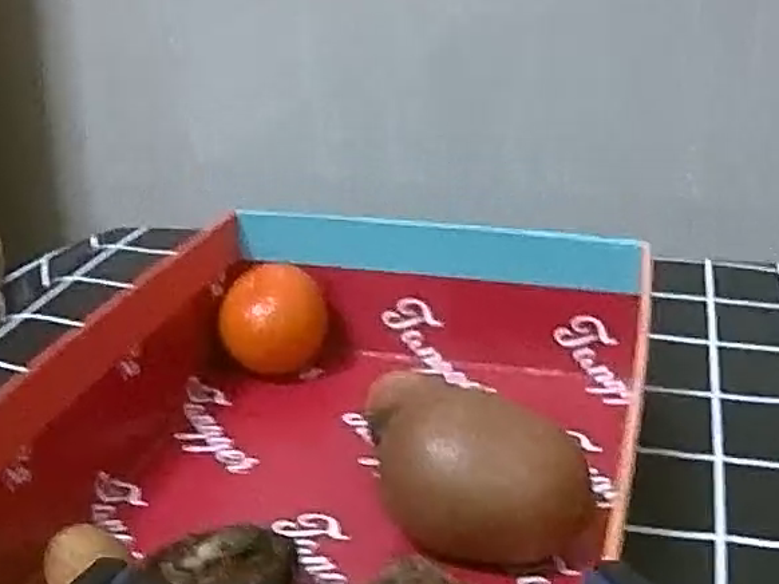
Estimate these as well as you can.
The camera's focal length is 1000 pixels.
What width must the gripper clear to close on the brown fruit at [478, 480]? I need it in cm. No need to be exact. It's about 6 cm across.
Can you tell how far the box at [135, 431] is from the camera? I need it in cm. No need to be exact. The depth is 34 cm.
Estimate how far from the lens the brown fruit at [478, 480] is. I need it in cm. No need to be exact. The brown fruit at [478, 480] sits about 26 cm away.
